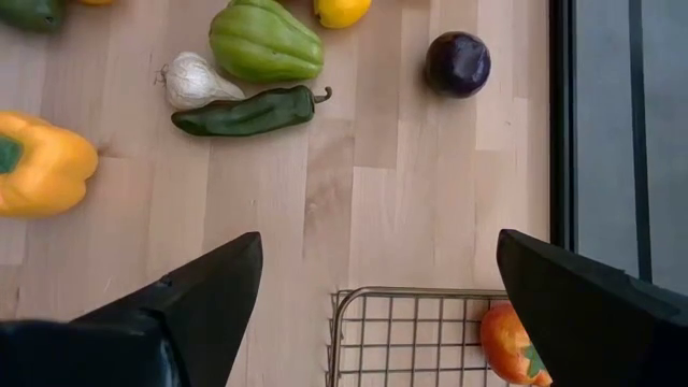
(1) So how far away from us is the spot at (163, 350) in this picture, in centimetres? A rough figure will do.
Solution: 6 centimetres
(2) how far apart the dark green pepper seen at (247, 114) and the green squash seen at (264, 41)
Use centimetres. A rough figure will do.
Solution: 6 centimetres
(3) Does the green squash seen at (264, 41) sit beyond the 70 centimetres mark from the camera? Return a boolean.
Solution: false
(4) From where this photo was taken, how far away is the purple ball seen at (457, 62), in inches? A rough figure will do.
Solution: 14 inches
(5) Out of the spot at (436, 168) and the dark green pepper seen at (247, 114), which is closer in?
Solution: the dark green pepper seen at (247, 114)
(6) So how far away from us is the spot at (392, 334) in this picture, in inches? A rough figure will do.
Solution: 14 inches
